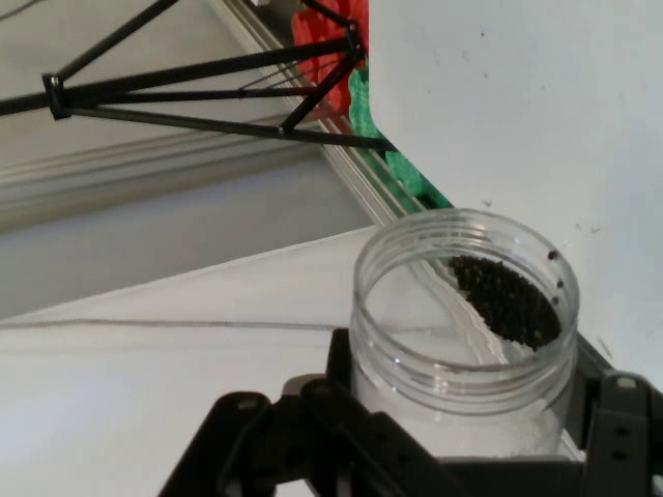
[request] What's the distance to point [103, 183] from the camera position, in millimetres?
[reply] Approximately 1086 mm
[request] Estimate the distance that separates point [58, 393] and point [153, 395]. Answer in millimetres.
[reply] Approximately 117 mm
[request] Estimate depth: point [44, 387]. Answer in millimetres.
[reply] Approximately 773 mm
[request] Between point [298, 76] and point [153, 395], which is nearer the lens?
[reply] Point [153, 395]
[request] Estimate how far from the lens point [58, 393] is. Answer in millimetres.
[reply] Approximately 765 mm
